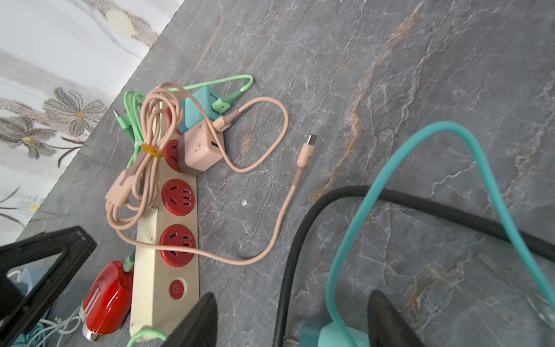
Q: Okay, the surface at (112, 242) versus the red shaver at (108, 298): which one's closer to the camera?
1) the surface at (112, 242)
2) the red shaver at (108, 298)
A: 2)
Q: Seen from the camera, which is farther off, the surface at (422, 67) or the surface at (107, 158)?
1) the surface at (107, 158)
2) the surface at (422, 67)
A: 1)
Q: Which one is closer to the lens, the surface at (107, 108) or the surface at (236, 222), in this image?
1) the surface at (236, 222)
2) the surface at (107, 108)
A: 1)
Q: Judging from the image, how far is the red shaver at (108, 298) from the surface at (236, 222)?
1) 255mm
2) 170mm
A: 2)
Q: Looking at this photo, is the surface at (82, 175) or the surface at (311, 307) farther from where the picture was taken?
1) the surface at (311, 307)
2) the surface at (82, 175)
A: 2)
Q: Estimate how far the surface at (107, 158) lies from the surface at (82, 175) in the physical scene.
1) 31mm
2) 54mm
3) 95mm
A: 3)
